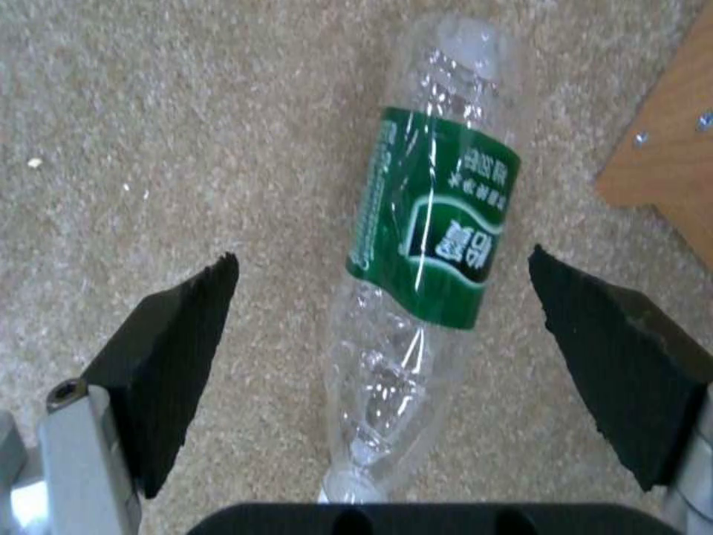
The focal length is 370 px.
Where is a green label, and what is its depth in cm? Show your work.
Location: (442, 179)
Edges: (362, 200), (498, 237)
Apparent span = √((498 − 362)² + (237 − 200)²) = 141 px
True span ≈ 5.6 cm
Depth = focal length × true span / apparent span = 370 × 5.6 / 141 = 14.7 cm
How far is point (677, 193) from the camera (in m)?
0.15
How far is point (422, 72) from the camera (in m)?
0.14
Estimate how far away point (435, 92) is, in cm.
13.6
